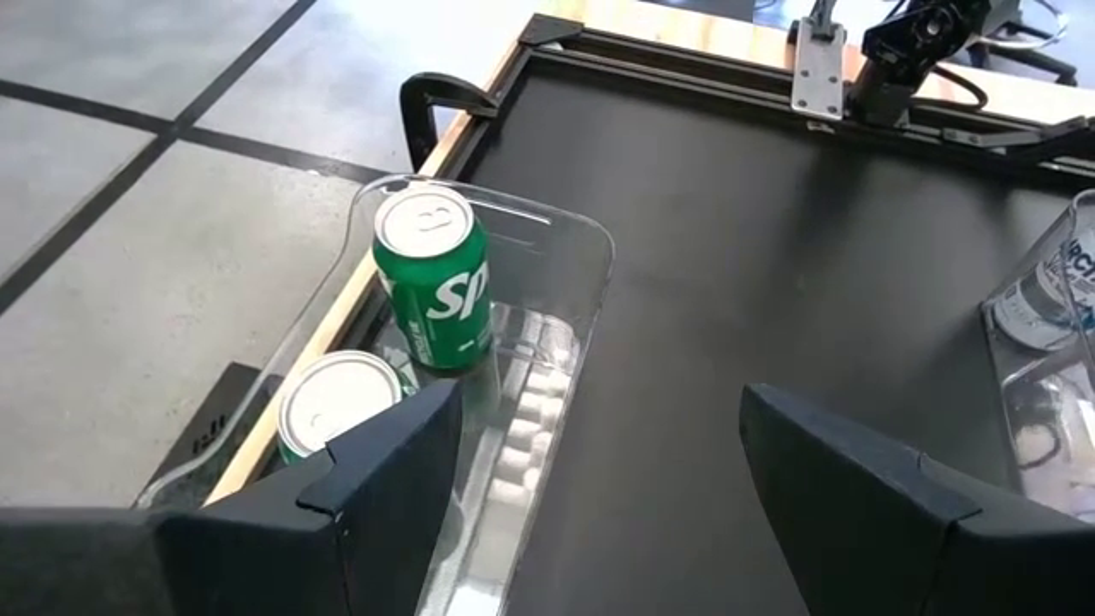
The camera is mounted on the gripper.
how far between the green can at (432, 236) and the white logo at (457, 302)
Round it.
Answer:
4 centimetres
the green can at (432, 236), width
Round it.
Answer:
6 centimetres
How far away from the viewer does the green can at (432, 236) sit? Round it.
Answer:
30 centimetres
